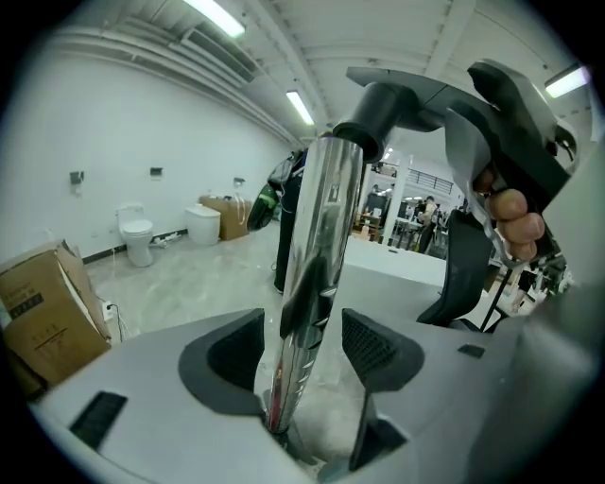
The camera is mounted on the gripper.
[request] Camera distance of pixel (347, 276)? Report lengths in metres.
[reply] about 0.850 m
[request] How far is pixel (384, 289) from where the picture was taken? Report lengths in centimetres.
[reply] about 79.5 cm
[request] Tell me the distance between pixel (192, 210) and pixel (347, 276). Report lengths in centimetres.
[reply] about 221.7 cm
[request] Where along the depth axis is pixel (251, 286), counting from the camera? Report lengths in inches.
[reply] about 49.6 in
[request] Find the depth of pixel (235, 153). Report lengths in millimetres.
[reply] about 2516 mm
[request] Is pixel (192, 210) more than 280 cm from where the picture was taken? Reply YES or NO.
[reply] NO
